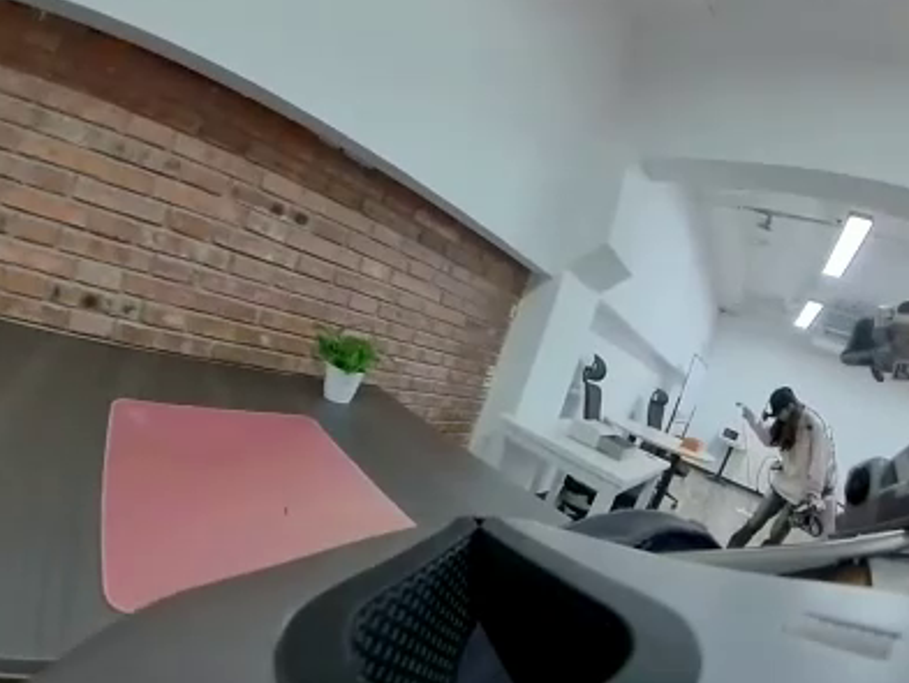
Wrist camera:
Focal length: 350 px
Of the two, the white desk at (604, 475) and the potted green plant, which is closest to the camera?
potted green plant
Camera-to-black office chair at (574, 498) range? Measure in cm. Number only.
234.0
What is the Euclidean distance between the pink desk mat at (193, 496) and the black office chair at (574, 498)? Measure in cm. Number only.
243.6
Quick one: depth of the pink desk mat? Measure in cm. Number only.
35.2
